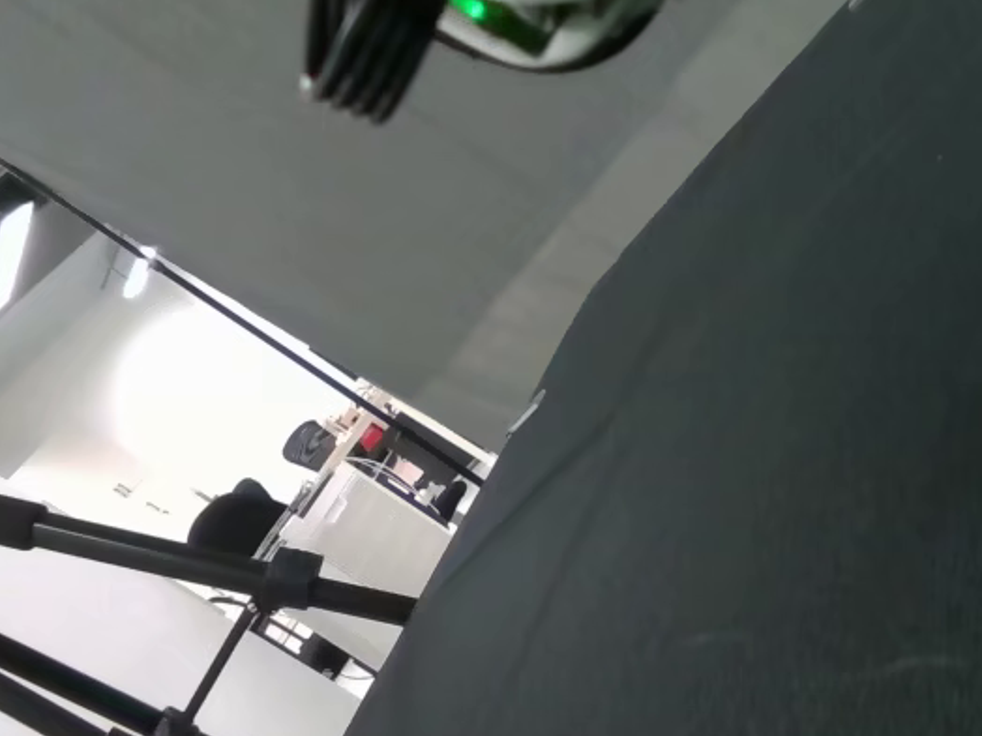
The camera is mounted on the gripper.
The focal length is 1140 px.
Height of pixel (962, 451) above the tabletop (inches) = 0
